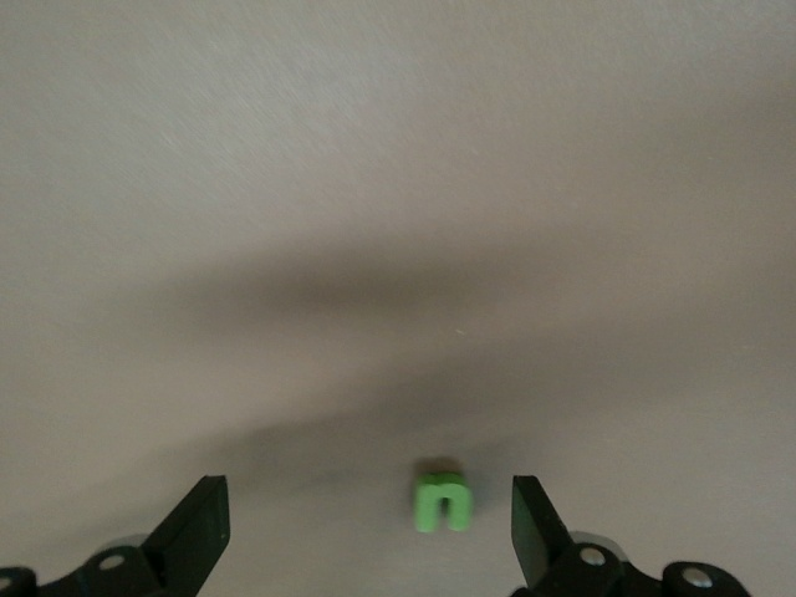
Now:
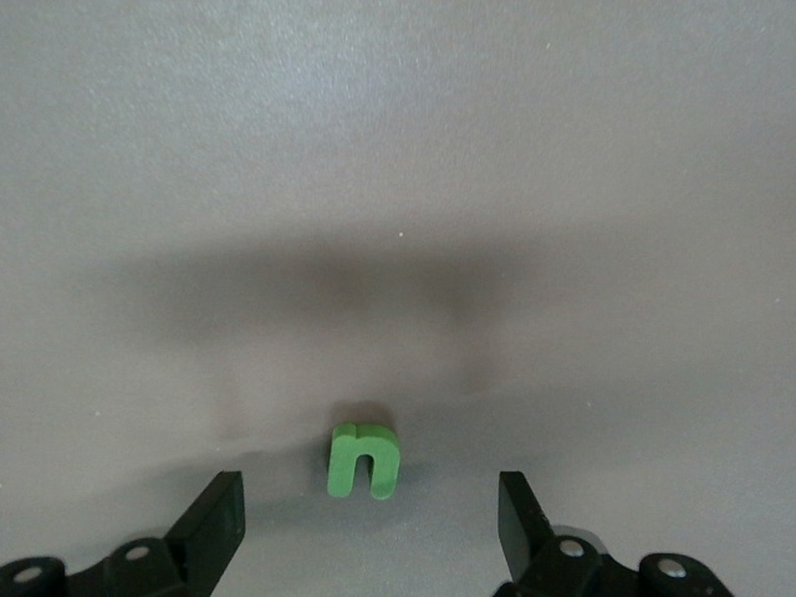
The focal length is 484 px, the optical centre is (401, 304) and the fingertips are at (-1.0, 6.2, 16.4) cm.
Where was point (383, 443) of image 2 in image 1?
[457, 487]
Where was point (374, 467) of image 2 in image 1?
[451, 505]
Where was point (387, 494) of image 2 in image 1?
[461, 526]
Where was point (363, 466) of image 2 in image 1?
[440, 505]
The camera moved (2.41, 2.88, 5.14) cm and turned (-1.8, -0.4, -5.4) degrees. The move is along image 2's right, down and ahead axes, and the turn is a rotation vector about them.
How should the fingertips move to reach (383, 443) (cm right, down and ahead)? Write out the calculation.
Match in image 1: (457, 487)
Lens distortion: small
Without the rotation = (457, 487) rotated by (1.8, 0.4, 5.4) degrees = (443, 475)
Shift in x = 443 − 383 = 60 px
Pixels from centre = 443 − 401 = 42 px
Depth = (focal length × move right − pixels from centre × move ahead) / shift = (484 × 2.41 − 42 × 5.14) / 60 = (1166.44 − 215.88) / 60 = 950.56 / 60 = 15.8 cm
Right of the camera = (x − centre x) × depth / focal length = (383 − 401) × 15.8 / 484 = -0.6 cm
Down from the camera = (y − centre y) × depth / focal length = (443 − 304) × 15.8 / 484 = 4.5 cm
From the fingertips = (right, down, depth) − fingertips = (-0.6, 4.5, 15.8) − (-1.0, 6.2, 16.4) = (0.4, -1.7, -0.6) cm
If I closed now, would that point be between the fingertips? maybe
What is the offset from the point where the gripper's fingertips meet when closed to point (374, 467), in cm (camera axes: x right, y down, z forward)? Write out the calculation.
Match in image 1: (451, 505)
Lens distortion: small
Without the rotation = (451, 505) rotated by (1.8, 0.4, 5.4) degrees = (436, 491)
Shift in x = 436 − 374 = 62 px
Pixels from centre = 436 − 401 = 35 px
Depth = (focal length × move right − pixels from centre × move ahead) / shift = (484 × 2.41 − 35 × 5.14) / 62 = (1166.44 − 179.9) / 62 = 986.54 / 62 = 15.9 cm
Right of the camera = (x − centre x) × depth / focal length = (374 − 401) × 15.9 / 484 = -0.9 cm
Down from the camera = (y − centre y) × depth / focal length = (467 − 304) × 15.9 / 484 = 5.4 cm
From the fingertips = (right, down, depth) − fingertips = (-0.9, 5.4, 15.9) − (-1.0, 6.2, 16.4) = (0.1, -0.8, -0.5) cm
If I closed now, would that point be between the fingertips? yes
